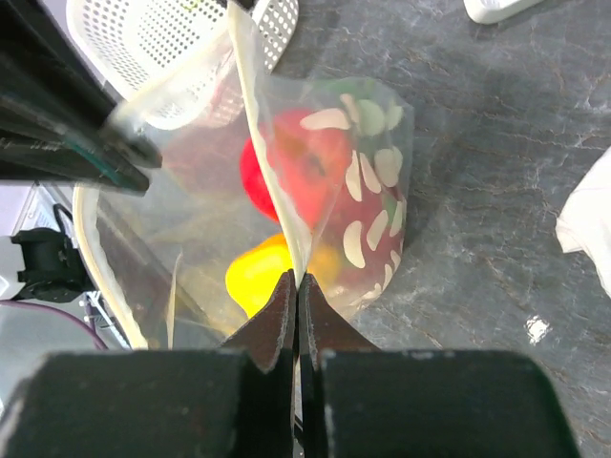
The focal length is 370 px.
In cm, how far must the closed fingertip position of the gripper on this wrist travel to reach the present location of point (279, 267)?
7.1

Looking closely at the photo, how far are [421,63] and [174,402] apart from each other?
0.398 m

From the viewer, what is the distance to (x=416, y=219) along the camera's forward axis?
35.8 cm

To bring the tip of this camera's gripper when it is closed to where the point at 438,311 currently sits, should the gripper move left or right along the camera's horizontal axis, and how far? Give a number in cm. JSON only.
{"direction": "right", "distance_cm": 12.7}

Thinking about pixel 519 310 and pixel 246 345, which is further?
pixel 519 310

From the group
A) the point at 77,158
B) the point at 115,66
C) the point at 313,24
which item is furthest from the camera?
the point at 115,66

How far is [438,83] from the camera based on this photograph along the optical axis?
355 mm

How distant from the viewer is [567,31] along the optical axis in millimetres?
307

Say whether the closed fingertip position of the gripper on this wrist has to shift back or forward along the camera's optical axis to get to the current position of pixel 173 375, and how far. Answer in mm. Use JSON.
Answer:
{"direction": "back", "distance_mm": 116}

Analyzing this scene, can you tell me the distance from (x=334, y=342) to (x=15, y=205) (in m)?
0.857

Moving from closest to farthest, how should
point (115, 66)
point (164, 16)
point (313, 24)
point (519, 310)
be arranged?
point (519, 310)
point (313, 24)
point (115, 66)
point (164, 16)

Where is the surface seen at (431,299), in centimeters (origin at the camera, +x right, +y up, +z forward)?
(11.9, -6.5, 34.7)

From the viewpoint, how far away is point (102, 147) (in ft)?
0.536

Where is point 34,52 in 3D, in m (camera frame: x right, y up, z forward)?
(-0.109, 0.072, 0.149)

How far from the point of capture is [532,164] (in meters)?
0.313

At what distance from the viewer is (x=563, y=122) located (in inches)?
11.97

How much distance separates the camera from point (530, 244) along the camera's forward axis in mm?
311

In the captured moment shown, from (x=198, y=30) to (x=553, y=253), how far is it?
0.506m

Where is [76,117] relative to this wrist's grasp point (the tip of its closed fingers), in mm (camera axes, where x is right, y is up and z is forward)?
(-94, 68, 7)

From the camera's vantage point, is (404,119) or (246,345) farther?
(404,119)

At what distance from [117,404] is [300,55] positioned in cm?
45.9

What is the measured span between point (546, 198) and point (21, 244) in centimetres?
55.0

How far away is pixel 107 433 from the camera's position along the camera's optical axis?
3.0 centimetres

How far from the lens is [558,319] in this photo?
29.9cm

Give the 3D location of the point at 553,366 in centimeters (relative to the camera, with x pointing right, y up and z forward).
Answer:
(20.2, -11.1, 29.8)

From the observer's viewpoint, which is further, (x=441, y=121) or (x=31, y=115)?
(x=441, y=121)

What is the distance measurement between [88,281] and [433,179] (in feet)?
1.513
